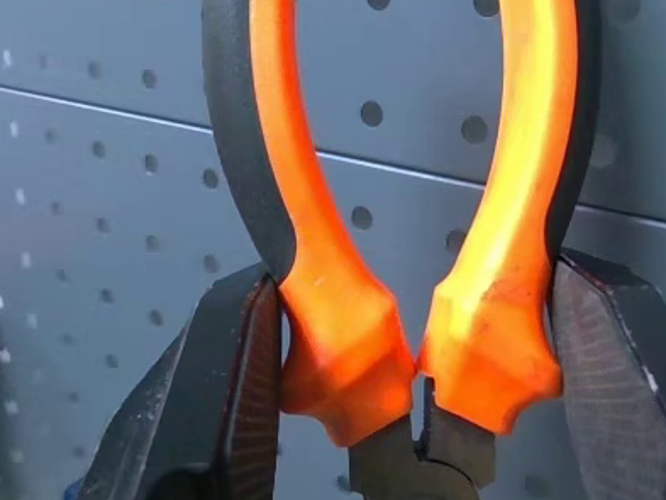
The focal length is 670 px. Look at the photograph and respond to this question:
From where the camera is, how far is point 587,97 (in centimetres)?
8.3

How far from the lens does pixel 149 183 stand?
7.74 inches

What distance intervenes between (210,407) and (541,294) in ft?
0.149

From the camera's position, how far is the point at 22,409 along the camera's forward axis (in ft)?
0.922

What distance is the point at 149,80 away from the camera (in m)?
0.188

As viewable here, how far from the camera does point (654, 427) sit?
65 millimetres

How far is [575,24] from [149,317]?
0.165m

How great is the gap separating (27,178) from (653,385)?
0.224 m

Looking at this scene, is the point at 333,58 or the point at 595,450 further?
the point at 333,58

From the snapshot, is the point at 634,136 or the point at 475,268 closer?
the point at 475,268

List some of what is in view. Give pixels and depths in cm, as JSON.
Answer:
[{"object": "pliers", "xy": [534, 66], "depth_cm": 8.3}]

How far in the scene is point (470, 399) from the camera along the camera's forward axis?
0.087 metres

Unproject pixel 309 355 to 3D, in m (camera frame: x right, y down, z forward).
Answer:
(-0.003, 0.013, 0.086)

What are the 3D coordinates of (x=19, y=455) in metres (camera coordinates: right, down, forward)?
(-0.134, 0.088, 0.294)

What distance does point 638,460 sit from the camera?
0.068 m

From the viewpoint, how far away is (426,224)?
5.92 inches

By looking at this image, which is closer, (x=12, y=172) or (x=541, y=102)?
(x=541, y=102)

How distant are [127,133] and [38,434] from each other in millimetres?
148
